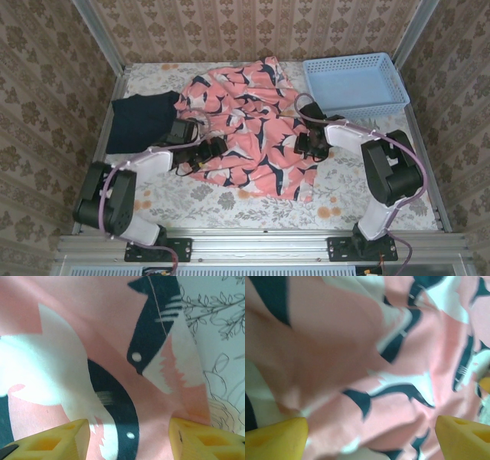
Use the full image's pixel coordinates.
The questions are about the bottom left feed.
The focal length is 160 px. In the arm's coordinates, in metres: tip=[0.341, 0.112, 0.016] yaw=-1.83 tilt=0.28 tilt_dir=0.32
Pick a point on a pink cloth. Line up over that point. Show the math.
Pink cloth: pixel (119, 349)
Where the gripper would land: (130, 422)
Error right in the image ~ -0.007 m
Error up in the image ~ 0.045 m
Image right, in the arm's axes = (cos(yaw), sin(yaw)) = (cos(-1.83), sin(-1.83)) = (-0.256, -0.967)
Image up, in the arm's axes = (-sin(yaw), cos(yaw)) = (0.967, -0.256)
Move = error right * image right + error up * image up = -0.007 * (-0.256, -0.967) + 0.045 * (0.967, -0.256) = (0.045, -0.005) m
Target = tip + move = (0.341, 0.112) + (0.045, -0.005) = (0.386, 0.107) m
Length of the move = sqrt(0.045**2 + (-0.005)**2) = 0.045 m
Lined up already (within 0.02 m)? 0.045 >= 0.02, so no
